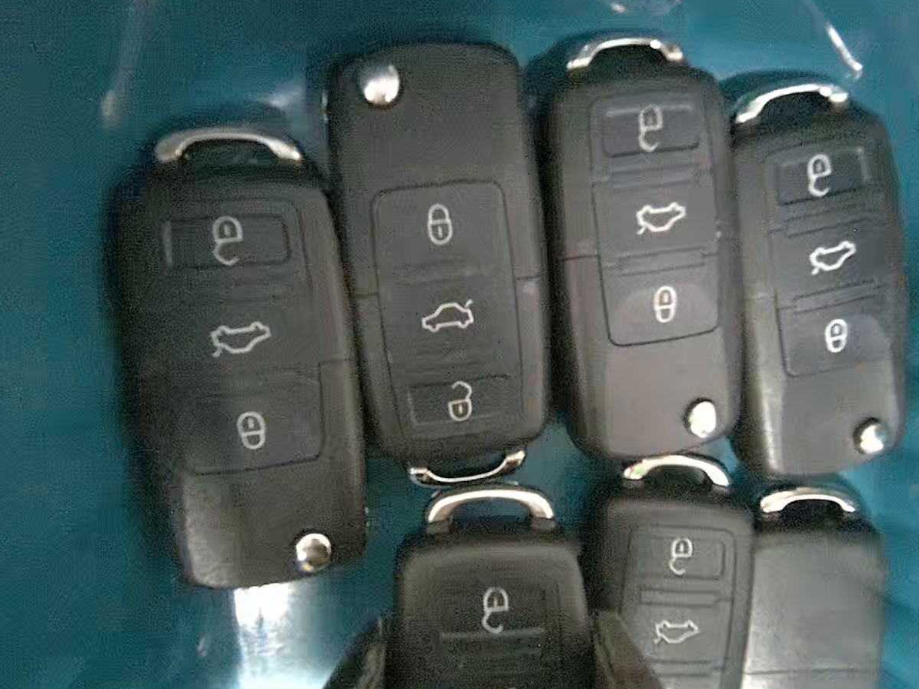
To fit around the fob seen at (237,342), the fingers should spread 3.4 cm.
